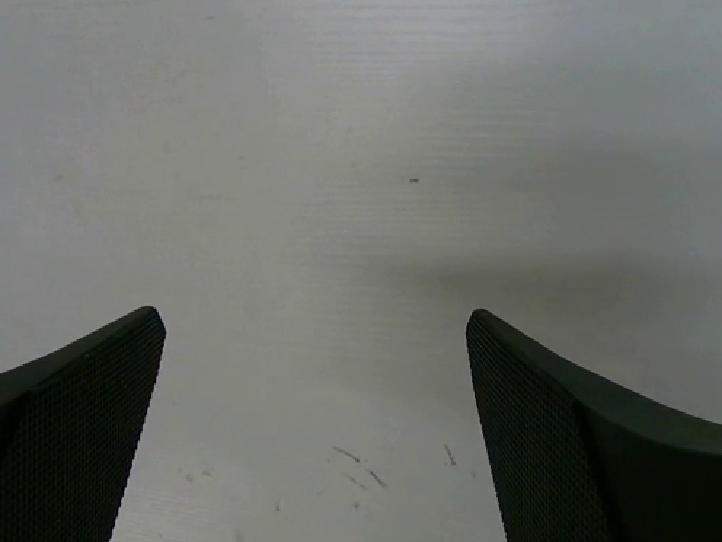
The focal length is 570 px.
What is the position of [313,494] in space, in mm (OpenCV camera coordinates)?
(-29, 134, 343)

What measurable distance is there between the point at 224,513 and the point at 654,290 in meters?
0.291

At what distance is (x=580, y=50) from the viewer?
0.218 metres

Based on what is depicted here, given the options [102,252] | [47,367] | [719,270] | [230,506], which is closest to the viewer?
[47,367]

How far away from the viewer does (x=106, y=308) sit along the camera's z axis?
336 mm

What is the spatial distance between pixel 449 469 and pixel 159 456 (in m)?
0.191

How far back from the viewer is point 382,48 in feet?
0.780

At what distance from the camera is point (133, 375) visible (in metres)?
0.127

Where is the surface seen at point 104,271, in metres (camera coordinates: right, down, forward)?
(-0.150, 0.000, 0.326)

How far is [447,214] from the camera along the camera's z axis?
25.6cm

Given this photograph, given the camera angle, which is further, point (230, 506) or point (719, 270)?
point (230, 506)

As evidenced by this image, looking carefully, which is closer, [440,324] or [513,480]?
[513,480]

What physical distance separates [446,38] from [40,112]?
0.724 ft

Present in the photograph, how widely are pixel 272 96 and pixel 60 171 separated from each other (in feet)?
0.457

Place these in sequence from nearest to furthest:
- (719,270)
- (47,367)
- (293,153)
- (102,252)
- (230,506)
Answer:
(47,367) < (719,270) < (293,153) < (102,252) < (230,506)

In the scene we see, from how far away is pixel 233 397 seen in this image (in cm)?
33.3

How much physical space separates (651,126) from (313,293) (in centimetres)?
16.7

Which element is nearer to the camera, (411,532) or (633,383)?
(633,383)

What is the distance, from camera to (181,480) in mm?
374

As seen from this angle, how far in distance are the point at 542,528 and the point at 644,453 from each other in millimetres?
39

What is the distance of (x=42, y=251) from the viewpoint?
1.099 ft

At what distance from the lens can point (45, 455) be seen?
0.089m

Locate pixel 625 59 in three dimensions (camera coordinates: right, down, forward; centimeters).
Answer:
(9.9, -8.0, 21.5)
